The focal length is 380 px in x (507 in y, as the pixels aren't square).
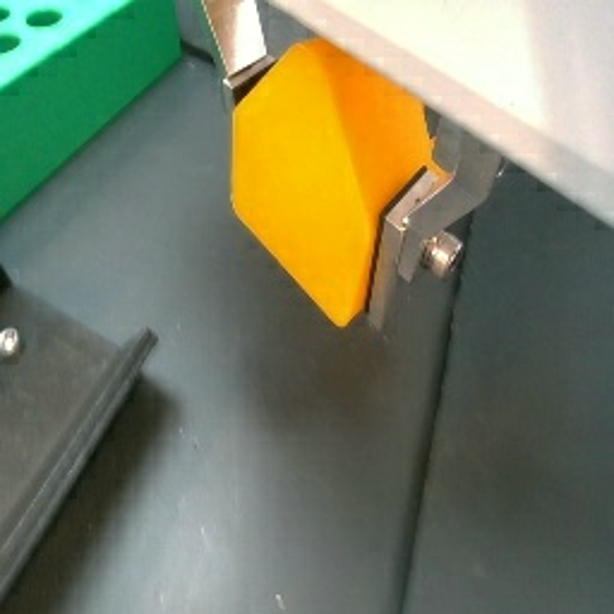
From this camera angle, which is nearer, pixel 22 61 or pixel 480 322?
pixel 480 322

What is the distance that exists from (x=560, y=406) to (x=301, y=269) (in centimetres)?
10.6

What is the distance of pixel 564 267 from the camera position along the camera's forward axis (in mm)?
173

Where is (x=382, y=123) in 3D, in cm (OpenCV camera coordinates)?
(2.6, -4.3, 11.5)

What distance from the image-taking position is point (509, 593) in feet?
0.390

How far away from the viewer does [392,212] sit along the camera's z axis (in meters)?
0.110

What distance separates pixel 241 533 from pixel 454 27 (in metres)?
0.149

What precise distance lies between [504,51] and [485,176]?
0.035 m

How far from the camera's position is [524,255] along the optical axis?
193 mm

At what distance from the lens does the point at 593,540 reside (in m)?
0.113

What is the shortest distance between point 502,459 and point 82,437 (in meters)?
0.155

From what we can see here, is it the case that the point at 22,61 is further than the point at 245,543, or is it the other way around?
the point at 22,61

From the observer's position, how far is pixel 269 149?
12.9 cm

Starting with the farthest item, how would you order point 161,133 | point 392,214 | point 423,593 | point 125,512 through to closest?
point 161,133 > point 125,512 > point 423,593 > point 392,214

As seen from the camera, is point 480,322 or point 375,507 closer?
point 375,507

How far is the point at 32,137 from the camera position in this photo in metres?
0.225

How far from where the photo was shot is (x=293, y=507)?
160 millimetres

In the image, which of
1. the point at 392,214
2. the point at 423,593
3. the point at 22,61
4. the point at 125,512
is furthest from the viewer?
the point at 22,61

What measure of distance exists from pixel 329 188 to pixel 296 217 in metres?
0.019

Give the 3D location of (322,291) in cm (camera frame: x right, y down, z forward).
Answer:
(0.8, -0.4, 13.6)

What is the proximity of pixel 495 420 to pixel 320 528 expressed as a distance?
80mm

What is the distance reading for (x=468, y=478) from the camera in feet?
0.483

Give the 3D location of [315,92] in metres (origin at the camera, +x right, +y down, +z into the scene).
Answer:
(0.005, -0.047, 0.110)
